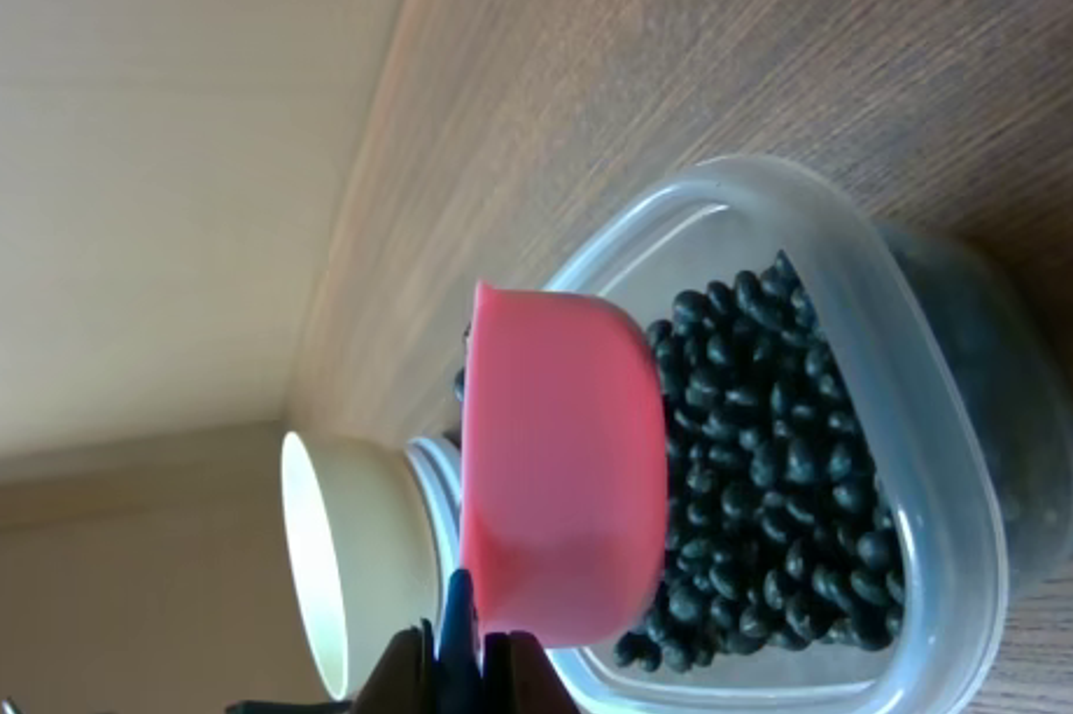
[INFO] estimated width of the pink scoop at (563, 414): 3.5cm
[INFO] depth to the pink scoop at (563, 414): 12.9cm
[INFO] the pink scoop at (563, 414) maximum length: 6.2cm
